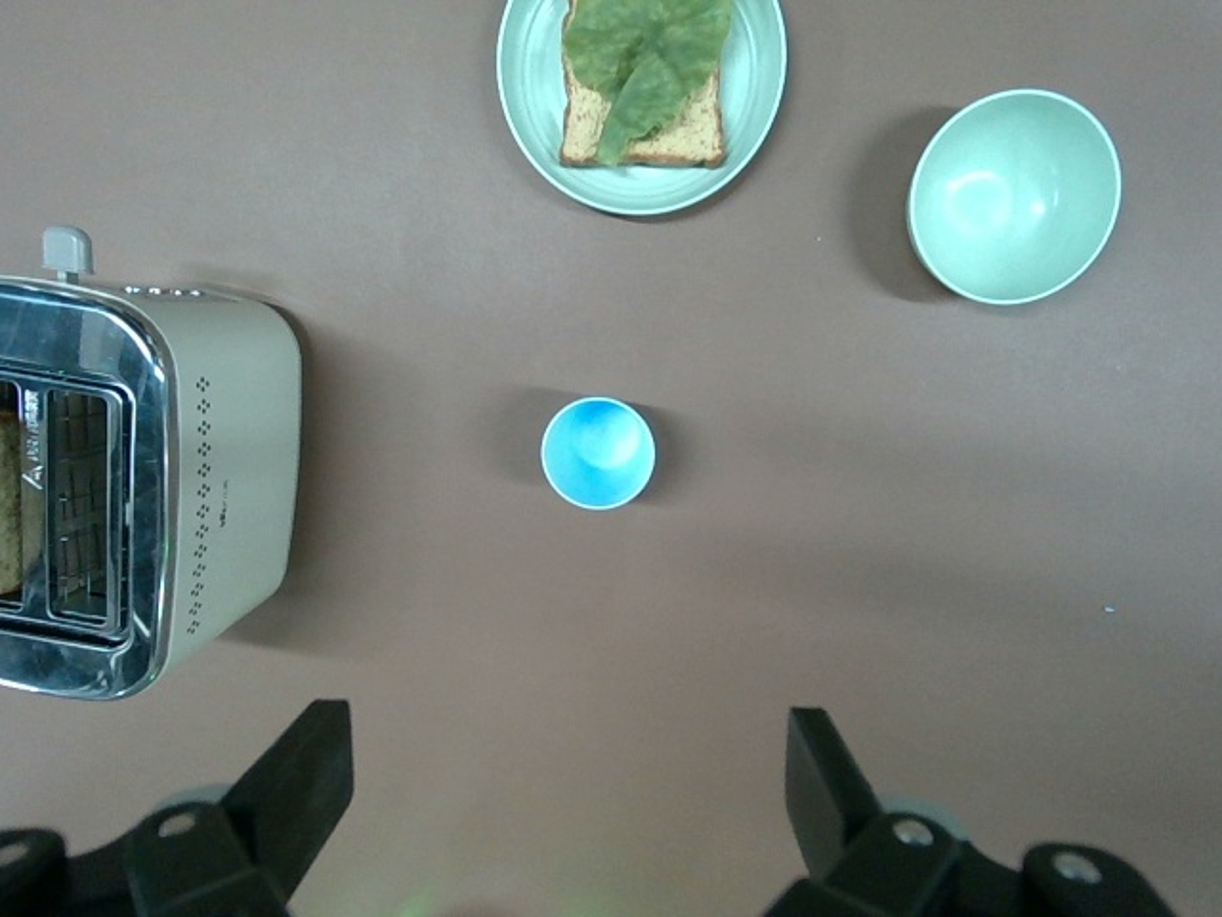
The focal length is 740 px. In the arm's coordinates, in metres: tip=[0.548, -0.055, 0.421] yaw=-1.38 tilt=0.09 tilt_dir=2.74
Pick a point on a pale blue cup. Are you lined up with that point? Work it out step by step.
Pale blue cup: at (596, 453)
Where the gripper would land: (630, 460)
Gap right in the image ≈ -0.027 m
Gap up in the image ≈ 0.004 m
Image right, in the arm's axes = (cos(yaw), sin(yaw)) = (cos(-1.38), sin(-1.38)) = (0.190, -0.982)
Image up, in the arm's axes = (-sin(yaw), cos(yaw)) = (0.982, 0.190)
Move = gap right × image right + gap up × image up = -0.027 × (0.190, -0.982) + 0.004 × (0.982, 0.190) = (-0.001, 0.027) m
New position = tip + move = (0.548, -0.055) + (-0.001, 0.027) = (0.547, -0.028) m
Length of the move = √((-0.001)² + 0.027²) = 0.027 m
Lined up (within 0.02 m)? 0.027 ≥ 0.02, so no
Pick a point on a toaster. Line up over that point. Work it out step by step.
Toaster: at (149, 400)
Where the gripper would land: (630, 460)
Gap right in the image ≈ -0.261 m
Gap up in the image ≈ 0.065 m
Image right, in the arm's axes = (cos(yaw), sin(yaw)) = (cos(-1.38), sin(-1.38)) = (0.190, -0.982)
Image up, in the arm's axes = (-sin(yaw), cos(yaw)) = (0.982, 0.190)
Move = gap right × image right + gap up × image up = -0.261 × (0.190, -0.982) + 0.065 × (0.982, 0.190) = (0.014, 0.269) m
New position = tip + move = (0.548, -0.055) + (0.014, 0.269) = (0.562, 0.214) m
Length of the move = √(0.014² + 0.269²) = 0.269 m
Lined up already (within 0.02 m)? 0.269 ≥ 0.02, so no
